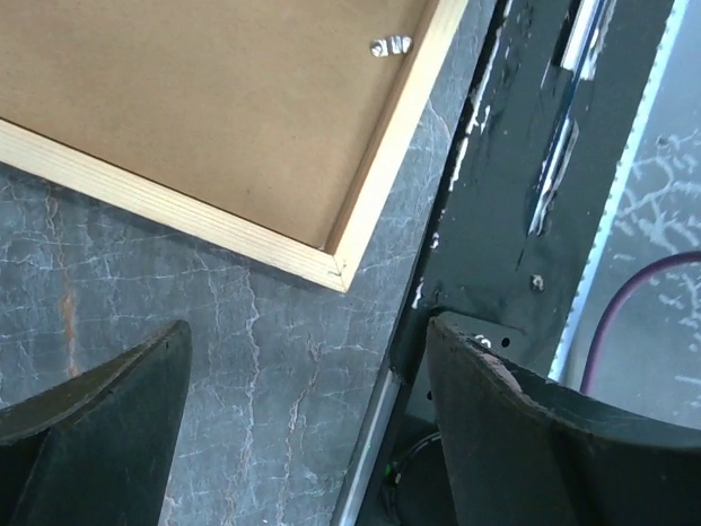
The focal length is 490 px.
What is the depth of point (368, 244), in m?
0.261
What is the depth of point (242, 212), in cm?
22.7
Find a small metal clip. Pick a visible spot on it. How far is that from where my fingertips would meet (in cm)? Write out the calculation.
Where the fingertips would meet: at (307, 331), depth ~ 14.9 cm
Small metal clip: at (391, 45), depth ~ 23.5 cm
Forward = object depth - fingertip depth = 23.5 - 14.9 = 8.6 cm
Right of the fingertips ~ 3.9 cm
Down from the fingertips ~ -12.7 cm
Distance = sqrt(forward**2 + right**2 + down**2) = sqrt(8.6**2 + 3.9**2 + (-12.7)**2) = 15.8 cm
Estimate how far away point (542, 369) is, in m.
0.313
